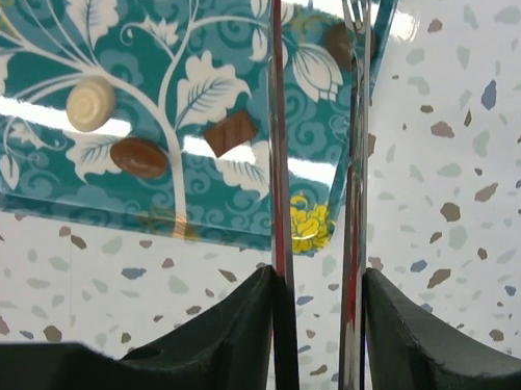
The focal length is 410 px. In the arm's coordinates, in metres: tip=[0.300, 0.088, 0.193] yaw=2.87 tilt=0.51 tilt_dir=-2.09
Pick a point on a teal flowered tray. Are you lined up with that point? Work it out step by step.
Teal flowered tray: pixel (176, 39)
Going straight down, the gripper lands at: (288, 163)
Offset right in the image ≈ -0.072 m
Offset up in the image ≈ 0.088 m
Image right, in the arm's axes = (cos(yaw), sin(yaw)) = (cos(2.87), sin(2.87)) = (-0.963, 0.268)
Image up, in the arm's axes = (-sin(yaw), cos(yaw)) = (-0.268, -0.963)
Move = offset right × image right + offset up × image up = -0.072 × (-0.963, 0.268) + 0.088 × (-0.268, -0.963) = (0.046, -0.104) m
Goal = tip + move = (0.300, 0.088) + (0.046, -0.104) = (0.346, -0.016) m
Distance to move = √(0.046² + (-0.104)²) = 0.114 m
Lined up (within 0.02 m)? 0.114 ≥ 0.02, so no
